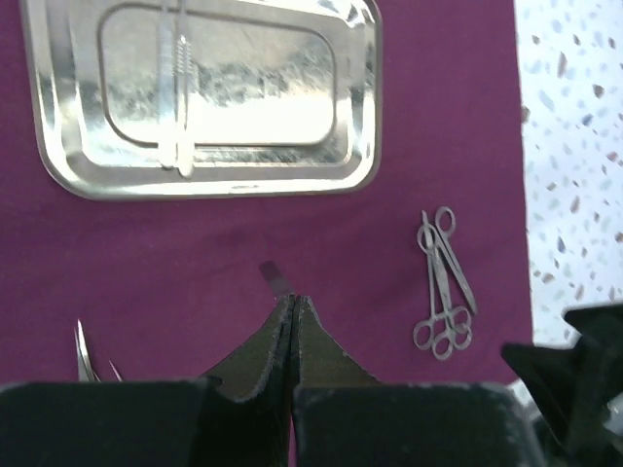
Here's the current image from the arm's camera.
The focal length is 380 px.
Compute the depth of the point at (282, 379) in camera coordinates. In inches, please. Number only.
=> 2.9
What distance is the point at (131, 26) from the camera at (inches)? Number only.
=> 9.8
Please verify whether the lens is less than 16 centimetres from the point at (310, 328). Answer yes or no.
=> yes
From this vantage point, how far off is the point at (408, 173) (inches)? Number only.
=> 14.0
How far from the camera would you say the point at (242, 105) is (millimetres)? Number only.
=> 285
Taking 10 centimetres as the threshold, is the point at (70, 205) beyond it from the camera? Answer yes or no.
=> yes
